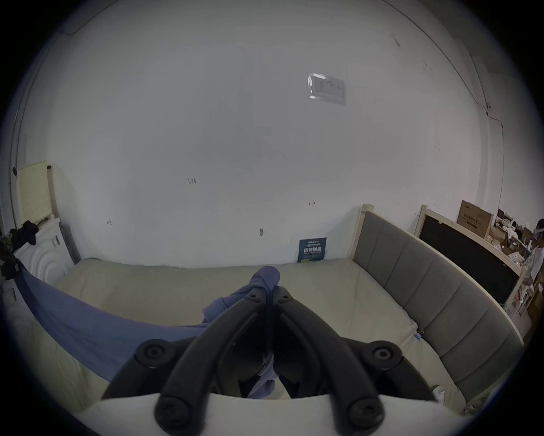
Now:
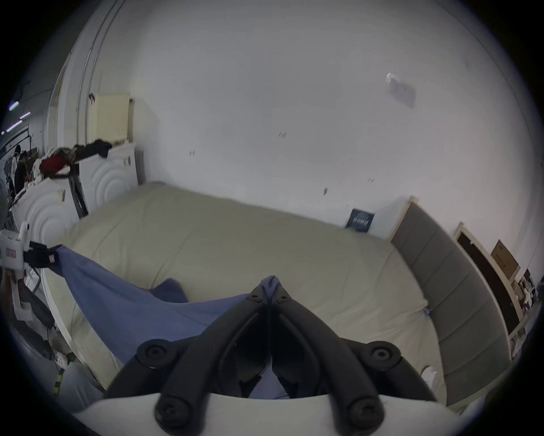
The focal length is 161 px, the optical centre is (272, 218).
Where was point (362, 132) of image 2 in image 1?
[288, 148]
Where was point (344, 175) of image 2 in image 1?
[278, 207]
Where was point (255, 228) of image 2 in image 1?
[190, 304]
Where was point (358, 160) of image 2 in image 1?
[291, 184]
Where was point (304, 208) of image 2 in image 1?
[243, 257]
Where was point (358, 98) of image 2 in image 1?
[275, 108]
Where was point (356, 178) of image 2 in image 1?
[293, 205]
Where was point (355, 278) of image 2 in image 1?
hidden
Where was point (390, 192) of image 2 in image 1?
[339, 207]
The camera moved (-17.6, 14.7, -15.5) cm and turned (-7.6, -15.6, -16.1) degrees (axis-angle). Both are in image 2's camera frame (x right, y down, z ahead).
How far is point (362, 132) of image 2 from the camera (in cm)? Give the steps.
Same point in image 1: (288, 148)
Lens distortion: too large to triangulate
Depth ≈ 77.3 cm
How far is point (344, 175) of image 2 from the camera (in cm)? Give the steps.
Same point in image 1: (278, 207)
Lens distortion: too large to triangulate
Depth ≈ 91.6 cm
